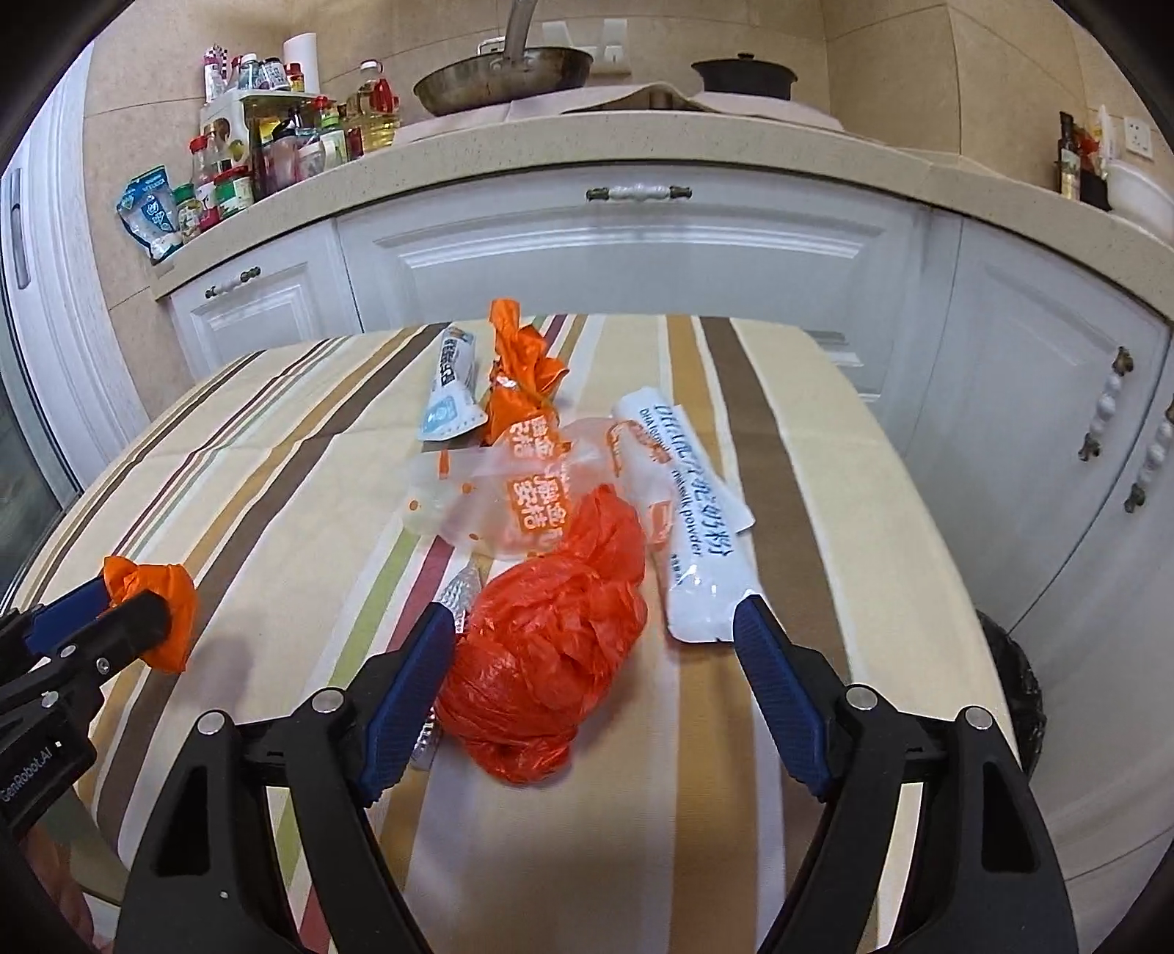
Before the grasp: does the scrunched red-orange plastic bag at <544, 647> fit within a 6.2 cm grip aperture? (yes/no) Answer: yes
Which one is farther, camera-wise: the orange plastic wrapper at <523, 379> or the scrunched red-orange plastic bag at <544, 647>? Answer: the orange plastic wrapper
